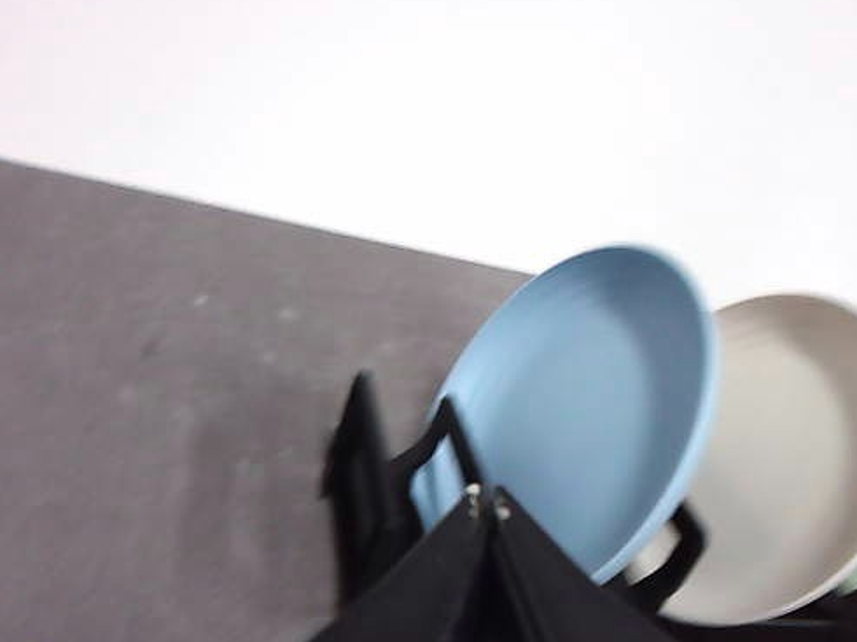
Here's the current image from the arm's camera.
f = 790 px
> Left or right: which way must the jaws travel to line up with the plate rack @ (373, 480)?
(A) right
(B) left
B
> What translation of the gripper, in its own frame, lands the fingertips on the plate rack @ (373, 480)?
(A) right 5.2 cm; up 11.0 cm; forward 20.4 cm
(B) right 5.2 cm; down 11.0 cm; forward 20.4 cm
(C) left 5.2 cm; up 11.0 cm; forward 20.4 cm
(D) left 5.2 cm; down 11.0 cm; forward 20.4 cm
D
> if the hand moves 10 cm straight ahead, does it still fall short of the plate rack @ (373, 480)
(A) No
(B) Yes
B
